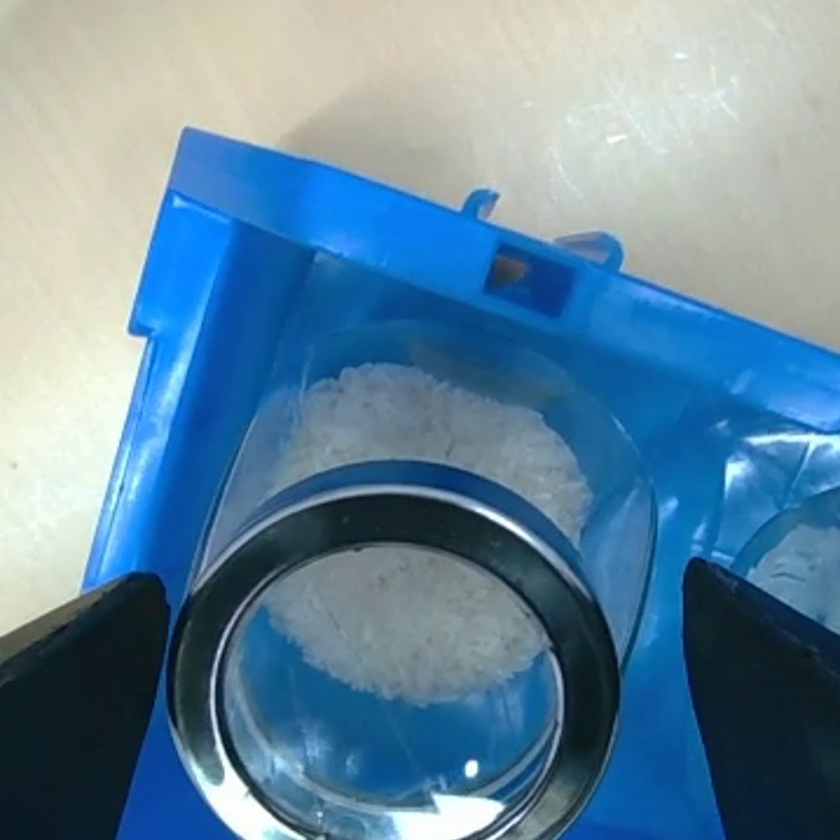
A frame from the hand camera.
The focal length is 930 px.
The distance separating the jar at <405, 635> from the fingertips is 9 mm.
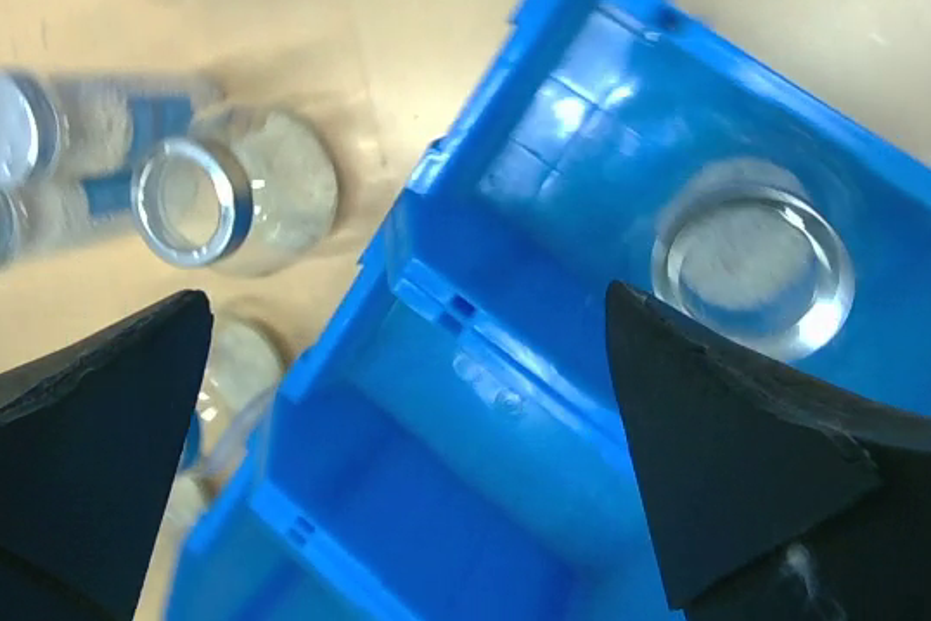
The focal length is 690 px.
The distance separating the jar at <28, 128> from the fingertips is 256 mm.
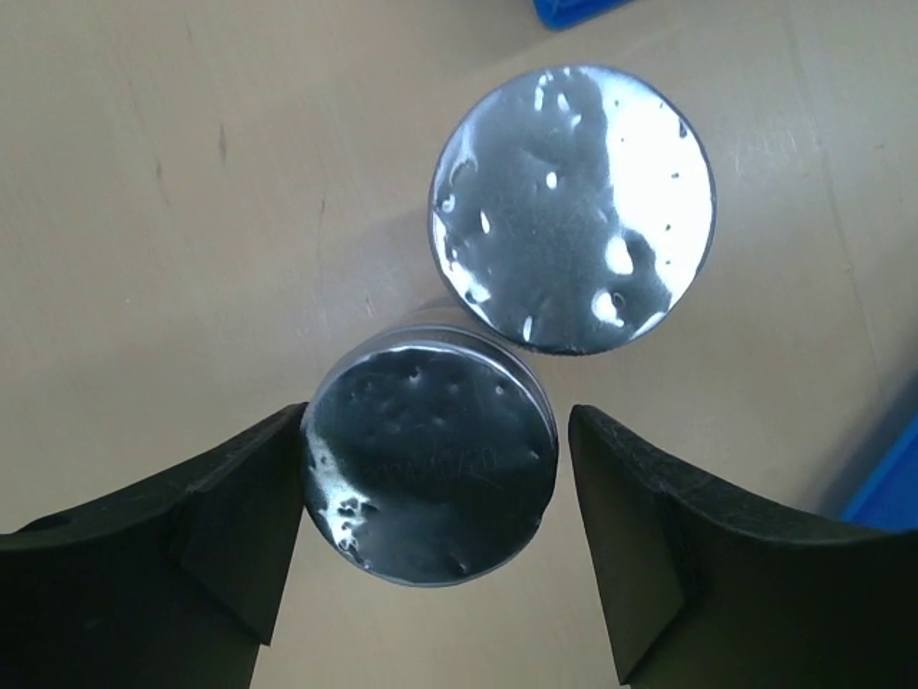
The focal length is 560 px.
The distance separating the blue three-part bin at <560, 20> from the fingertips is 185 mm.
